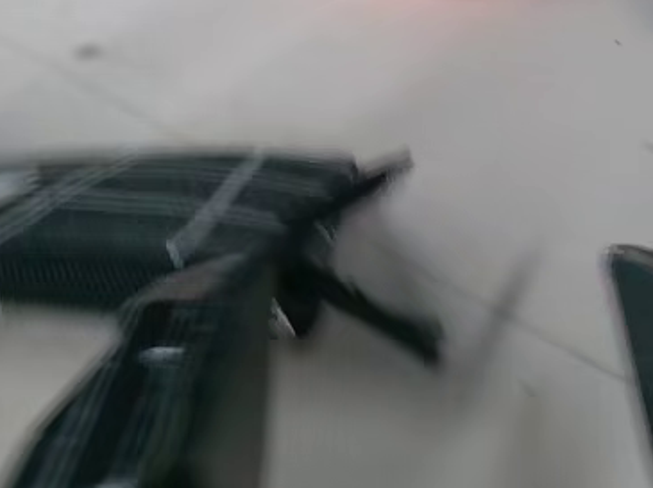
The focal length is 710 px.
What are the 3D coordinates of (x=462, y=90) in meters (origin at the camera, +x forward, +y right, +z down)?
(0.277, 0.054, -0.062)

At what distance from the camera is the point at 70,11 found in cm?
33.3

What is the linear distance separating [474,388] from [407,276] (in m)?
0.042

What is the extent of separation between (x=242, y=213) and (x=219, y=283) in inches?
4.38

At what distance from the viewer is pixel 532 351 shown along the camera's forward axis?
209mm

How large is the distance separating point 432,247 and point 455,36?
0.113m

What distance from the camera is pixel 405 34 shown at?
11.83 inches

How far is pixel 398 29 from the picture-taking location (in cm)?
30.4

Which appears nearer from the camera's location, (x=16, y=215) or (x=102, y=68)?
(x=16, y=215)

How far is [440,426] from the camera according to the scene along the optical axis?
0.198m

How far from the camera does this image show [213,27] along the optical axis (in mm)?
315

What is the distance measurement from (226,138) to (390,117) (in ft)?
0.211

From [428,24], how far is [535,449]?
189mm

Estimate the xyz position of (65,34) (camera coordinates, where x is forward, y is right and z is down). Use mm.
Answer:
(323, -120, -97)

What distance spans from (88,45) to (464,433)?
9.29 inches

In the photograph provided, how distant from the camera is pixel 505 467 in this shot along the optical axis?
190mm

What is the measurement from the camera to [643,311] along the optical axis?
0.300 feet

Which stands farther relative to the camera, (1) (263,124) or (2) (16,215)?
(1) (263,124)

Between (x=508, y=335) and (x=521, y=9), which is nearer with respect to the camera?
(x=508, y=335)

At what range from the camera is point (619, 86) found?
269mm

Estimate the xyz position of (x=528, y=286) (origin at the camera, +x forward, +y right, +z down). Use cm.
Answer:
(22.1, 6.4, 1.3)
